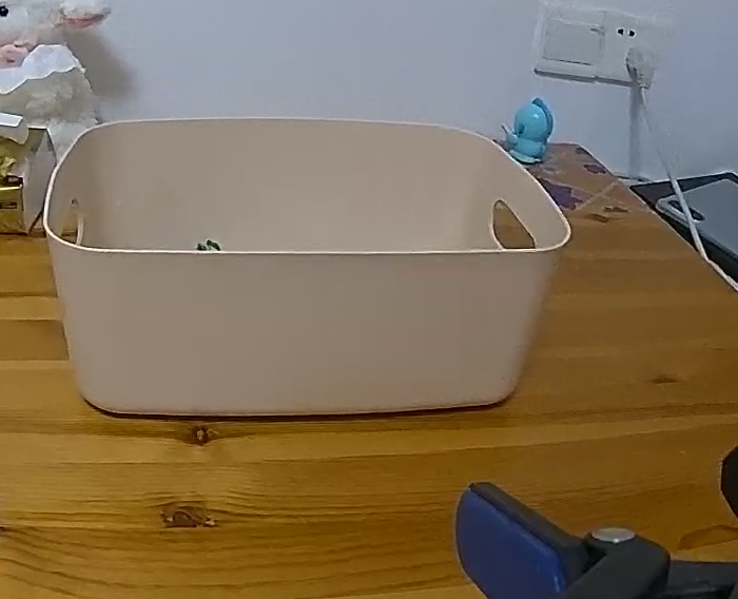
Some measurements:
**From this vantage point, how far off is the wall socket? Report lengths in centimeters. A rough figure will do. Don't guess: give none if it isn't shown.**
92

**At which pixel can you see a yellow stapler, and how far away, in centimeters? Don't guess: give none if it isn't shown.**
none

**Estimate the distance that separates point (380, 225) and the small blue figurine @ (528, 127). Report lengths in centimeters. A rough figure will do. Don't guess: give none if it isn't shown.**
34

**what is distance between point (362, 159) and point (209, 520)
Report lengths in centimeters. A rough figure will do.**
31

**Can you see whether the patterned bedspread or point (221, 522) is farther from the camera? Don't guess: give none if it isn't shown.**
none

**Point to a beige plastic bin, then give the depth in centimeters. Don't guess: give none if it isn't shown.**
(300, 297), 40 cm

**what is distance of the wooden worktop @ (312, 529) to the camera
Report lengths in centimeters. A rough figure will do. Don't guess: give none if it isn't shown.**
40

